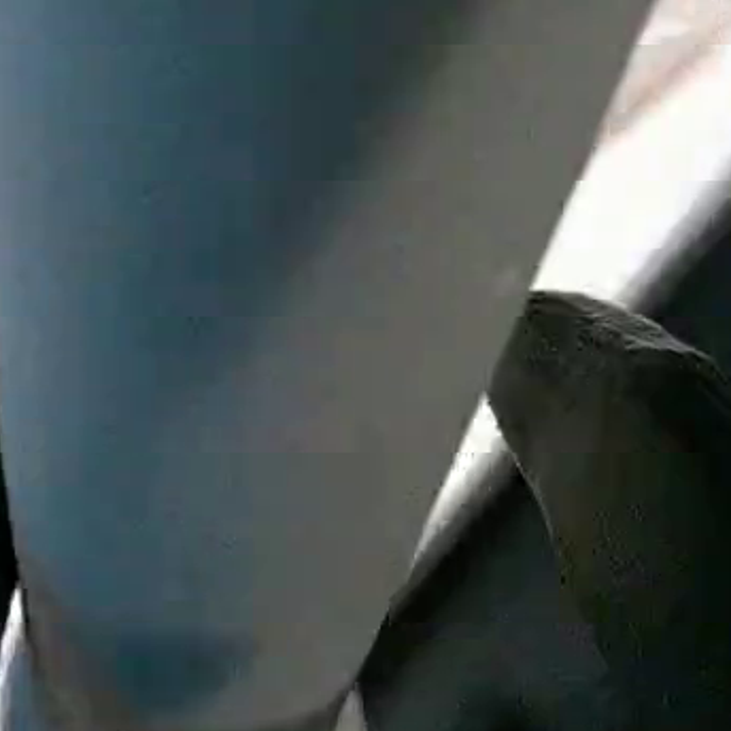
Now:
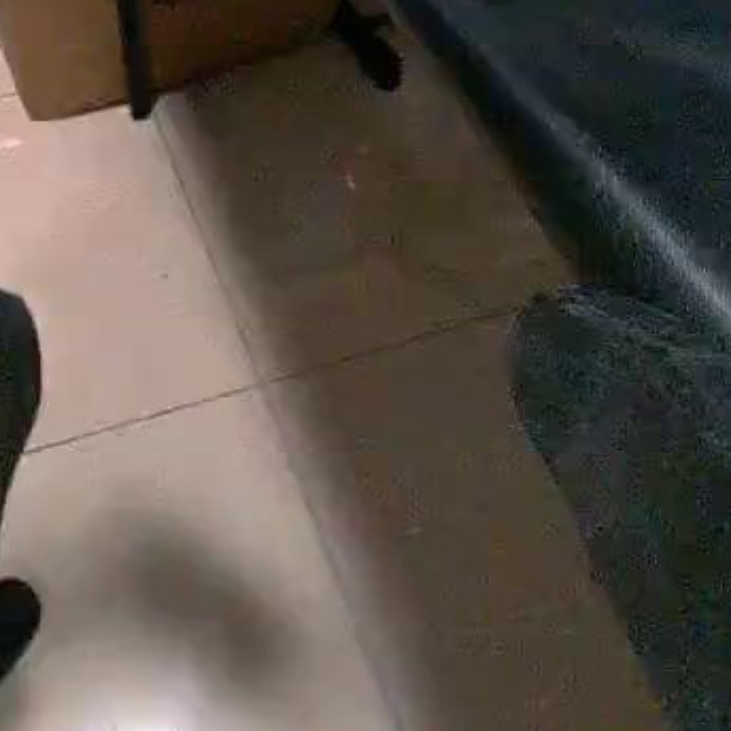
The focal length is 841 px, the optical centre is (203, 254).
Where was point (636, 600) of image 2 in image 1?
on the gripper
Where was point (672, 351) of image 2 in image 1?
on the gripper
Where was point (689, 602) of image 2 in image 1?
on the gripper
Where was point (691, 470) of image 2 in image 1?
on the gripper
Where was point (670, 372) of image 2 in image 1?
on the gripper
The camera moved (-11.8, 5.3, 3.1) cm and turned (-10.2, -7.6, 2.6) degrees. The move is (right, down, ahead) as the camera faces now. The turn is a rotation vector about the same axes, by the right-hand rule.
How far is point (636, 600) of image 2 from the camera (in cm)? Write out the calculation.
Match in image 1: it moves with the camera, so can't triangulate
Depth by eye ≈ 7.8 cm
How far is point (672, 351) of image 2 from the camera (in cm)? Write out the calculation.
Match in image 1: it moves with the camera, so can't triangulate
Depth by eye ≈ 8.0 cm
